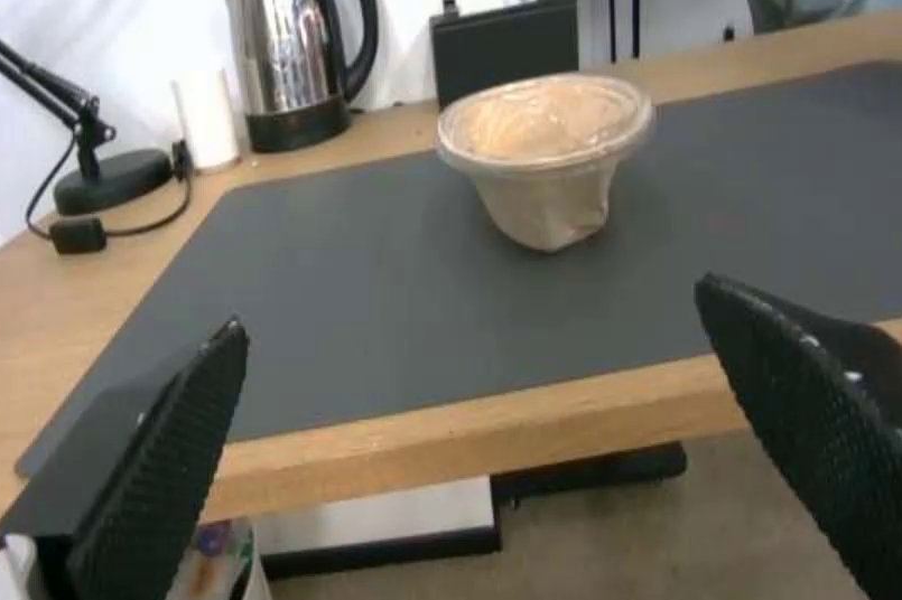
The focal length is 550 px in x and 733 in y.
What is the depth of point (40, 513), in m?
0.070
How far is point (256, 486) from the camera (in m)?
0.255
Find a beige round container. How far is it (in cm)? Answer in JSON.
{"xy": [540, 122], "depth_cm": 46.0}
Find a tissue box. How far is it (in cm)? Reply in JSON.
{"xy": [495, 47], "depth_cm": 75.2}
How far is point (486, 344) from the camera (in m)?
0.307
